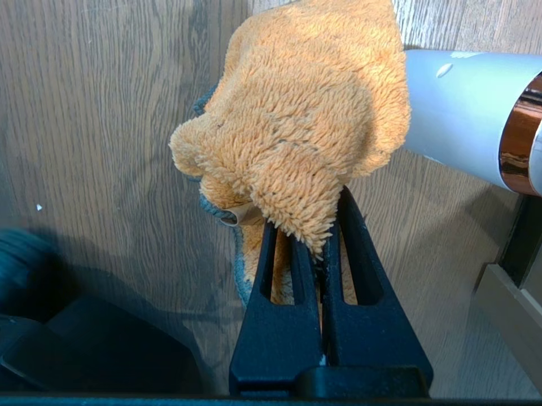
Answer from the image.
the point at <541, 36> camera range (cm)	34
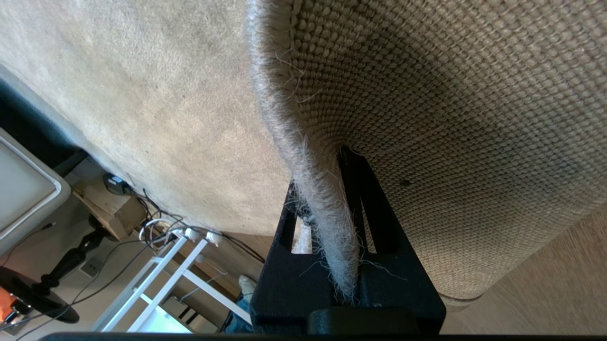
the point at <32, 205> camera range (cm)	106
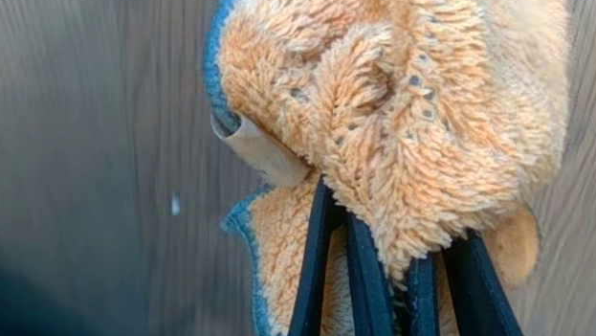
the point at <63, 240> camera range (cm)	47
